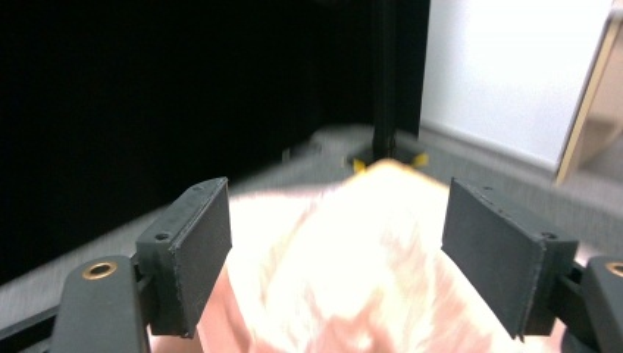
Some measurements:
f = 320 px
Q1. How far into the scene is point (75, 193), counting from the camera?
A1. I'd say 1.18 m.

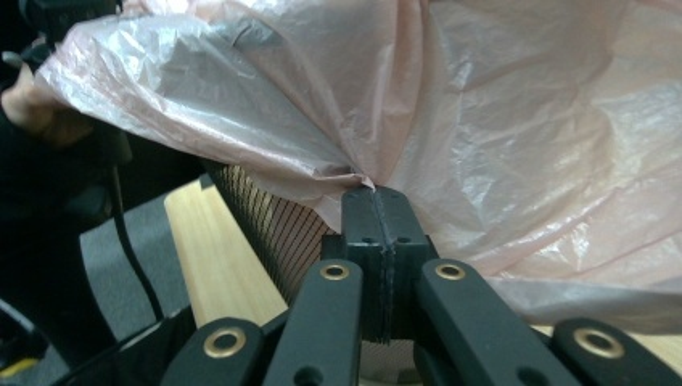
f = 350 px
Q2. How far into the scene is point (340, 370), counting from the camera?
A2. I'd say 0.05 m.

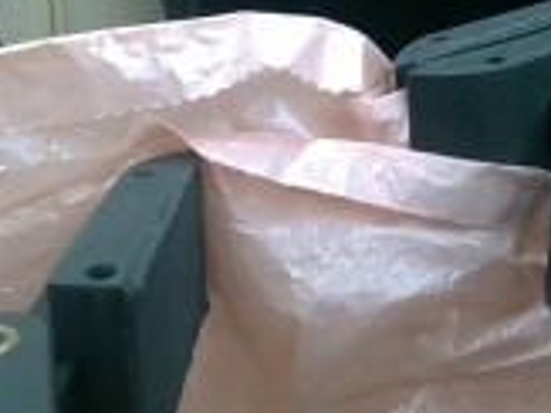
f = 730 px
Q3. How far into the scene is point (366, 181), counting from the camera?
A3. I'd say 0.10 m.

